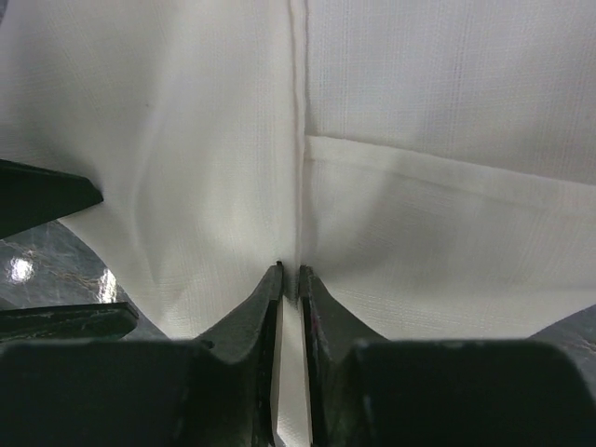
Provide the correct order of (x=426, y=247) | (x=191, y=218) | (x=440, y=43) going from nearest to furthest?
1. (x=440, y=43)
2. (x=426, y=247)
3. (x=191, y=218)

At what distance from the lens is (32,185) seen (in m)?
0.150

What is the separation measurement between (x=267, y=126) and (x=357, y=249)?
59 mm

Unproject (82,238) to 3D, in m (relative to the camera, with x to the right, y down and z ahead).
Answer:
(-0.107, 0.007, 0.180)

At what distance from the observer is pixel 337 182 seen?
139 mm

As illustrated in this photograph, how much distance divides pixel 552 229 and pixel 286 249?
0.315 ft

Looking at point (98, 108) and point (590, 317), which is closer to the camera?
point (590, 317)

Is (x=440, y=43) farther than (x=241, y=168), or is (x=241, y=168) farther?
(x=241, y=168)

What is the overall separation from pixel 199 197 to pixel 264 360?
9.1 cm

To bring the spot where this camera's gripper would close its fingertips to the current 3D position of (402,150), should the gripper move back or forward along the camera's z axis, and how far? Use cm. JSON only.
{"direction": "back", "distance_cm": 1.9}

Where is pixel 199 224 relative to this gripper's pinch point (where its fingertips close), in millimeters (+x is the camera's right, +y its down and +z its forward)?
(-40, -21, 10)

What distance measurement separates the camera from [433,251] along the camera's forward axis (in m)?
0.139

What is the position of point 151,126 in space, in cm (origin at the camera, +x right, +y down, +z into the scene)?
(-6.1, -4.2, 15.3)

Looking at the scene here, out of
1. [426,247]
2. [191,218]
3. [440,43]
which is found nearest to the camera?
[440,43]

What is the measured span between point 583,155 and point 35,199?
0.682 feet

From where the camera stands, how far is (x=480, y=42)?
11.4 cm

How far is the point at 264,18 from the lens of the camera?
12.8 cm

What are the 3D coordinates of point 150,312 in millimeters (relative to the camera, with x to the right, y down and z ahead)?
(-71, 43, 177)

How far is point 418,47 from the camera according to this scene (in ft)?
0.392

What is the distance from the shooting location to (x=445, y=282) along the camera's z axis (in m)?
0.141

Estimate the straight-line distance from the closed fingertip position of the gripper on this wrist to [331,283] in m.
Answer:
0.018

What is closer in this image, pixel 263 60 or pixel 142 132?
pixel 263 60

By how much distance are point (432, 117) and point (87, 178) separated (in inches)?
5.88

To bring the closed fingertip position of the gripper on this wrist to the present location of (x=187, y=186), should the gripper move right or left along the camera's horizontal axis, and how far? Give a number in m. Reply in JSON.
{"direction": "left", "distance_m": 0.044}

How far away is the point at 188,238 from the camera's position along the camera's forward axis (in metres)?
0.162

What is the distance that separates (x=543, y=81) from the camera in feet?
0.367

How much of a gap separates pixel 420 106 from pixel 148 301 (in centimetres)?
14.7
